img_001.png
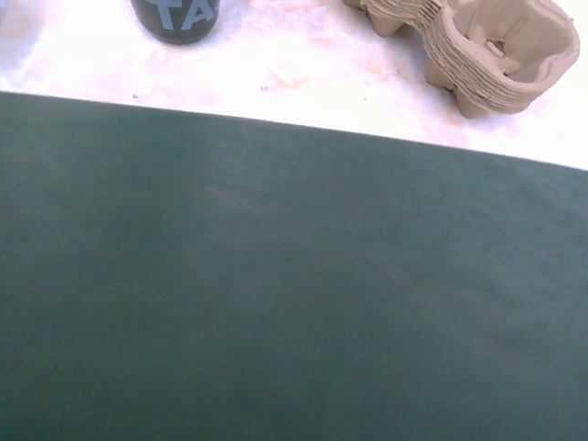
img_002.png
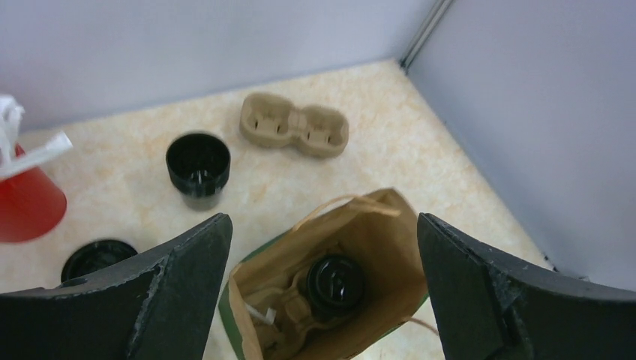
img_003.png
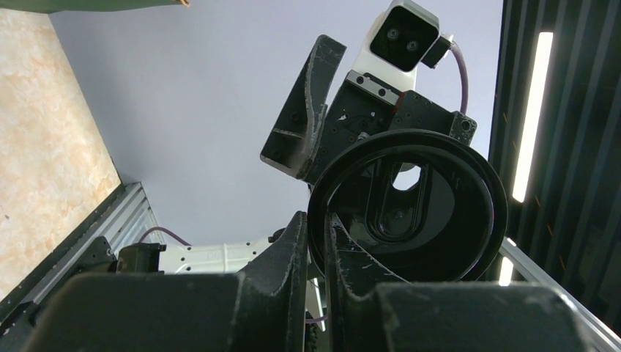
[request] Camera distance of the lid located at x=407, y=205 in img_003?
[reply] 6.4 inches.
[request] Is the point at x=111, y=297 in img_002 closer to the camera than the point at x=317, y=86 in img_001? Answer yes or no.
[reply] Yes.
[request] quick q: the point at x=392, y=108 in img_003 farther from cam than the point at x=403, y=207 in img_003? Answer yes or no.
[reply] Yes.
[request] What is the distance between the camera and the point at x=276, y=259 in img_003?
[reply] 3.5 inches.
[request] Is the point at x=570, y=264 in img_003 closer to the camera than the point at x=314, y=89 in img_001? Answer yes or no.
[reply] No.
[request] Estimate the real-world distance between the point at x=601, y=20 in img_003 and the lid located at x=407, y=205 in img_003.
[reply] 94.6 inches.
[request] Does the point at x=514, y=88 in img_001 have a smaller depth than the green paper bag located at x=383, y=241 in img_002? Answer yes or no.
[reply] Yes.
